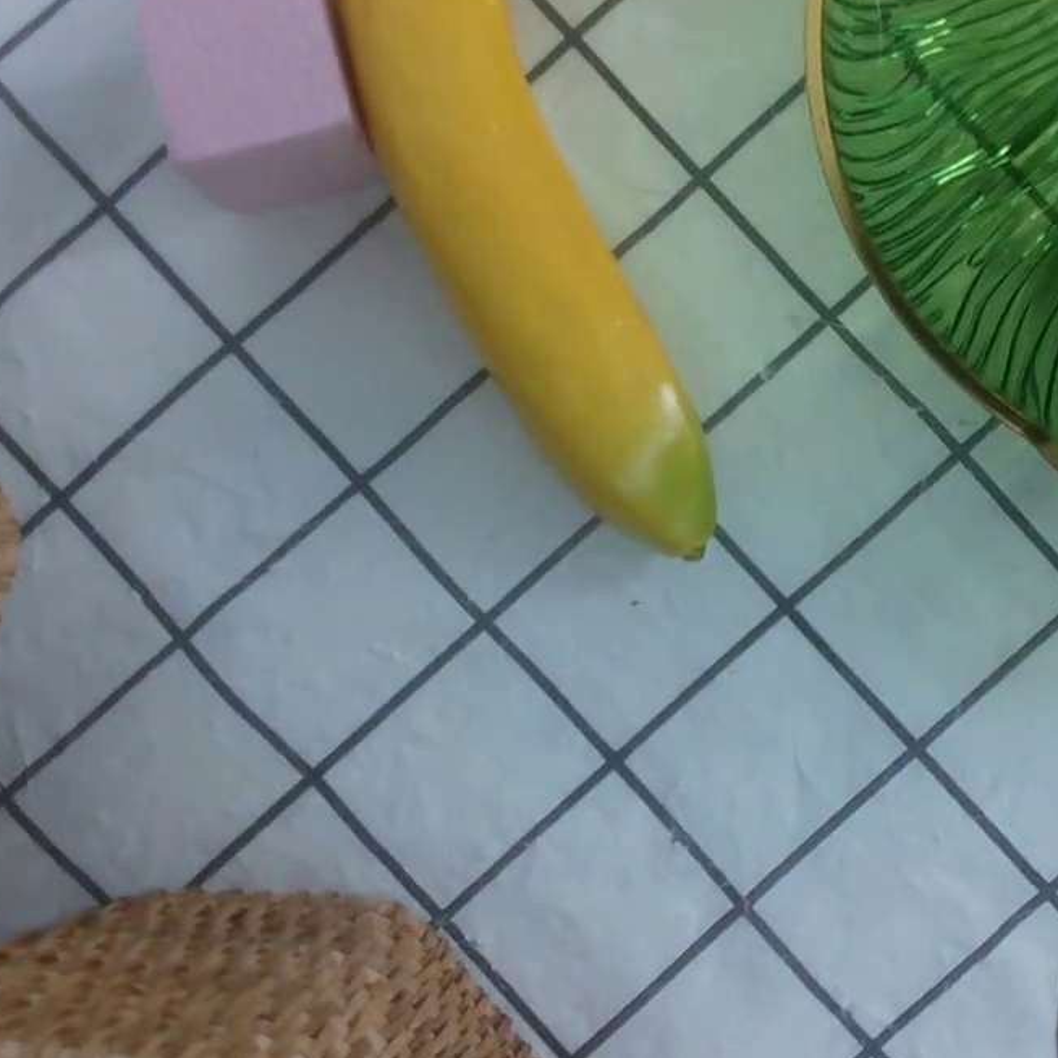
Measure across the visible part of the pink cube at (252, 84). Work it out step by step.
Physical size ≈ 3.7 cm
Edges: (159, 109), (342, 60)
Apparent size = √((342 − 159)² + (109 − 60)²) = 189 px
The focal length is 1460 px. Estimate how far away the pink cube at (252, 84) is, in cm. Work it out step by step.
Distance from the camera = focal length × physical size / apparent size = 1460 × 3.7 / 189 = 28.6 cm
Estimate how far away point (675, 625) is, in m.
0.309
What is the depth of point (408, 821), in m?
0.309
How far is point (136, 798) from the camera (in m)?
0.312
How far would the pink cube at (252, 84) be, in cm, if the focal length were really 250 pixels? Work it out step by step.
Distance from the camera = focal length × physical size / apparent size = 250 × 3.7 / 189 = 4.9 cm
